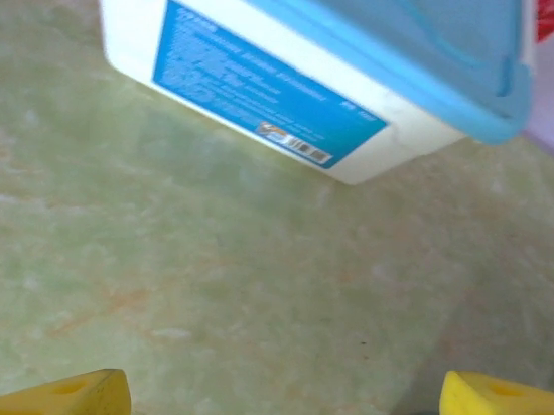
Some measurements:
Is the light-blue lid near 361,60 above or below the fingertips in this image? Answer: Above
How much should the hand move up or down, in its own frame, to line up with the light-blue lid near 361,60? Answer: Up by 0.052 meters
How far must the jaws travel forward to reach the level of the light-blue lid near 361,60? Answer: Approx. 0.184 meters
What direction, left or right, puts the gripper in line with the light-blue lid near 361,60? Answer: Right
